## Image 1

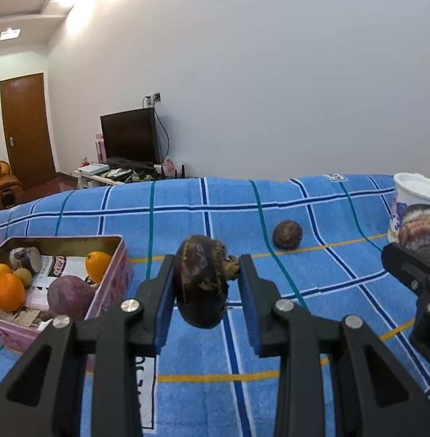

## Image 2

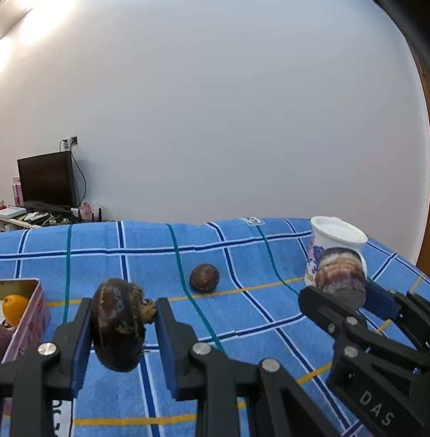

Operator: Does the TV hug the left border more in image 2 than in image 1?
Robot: yes
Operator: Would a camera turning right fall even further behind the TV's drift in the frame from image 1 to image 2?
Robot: yes
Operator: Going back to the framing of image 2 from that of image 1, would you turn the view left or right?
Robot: right
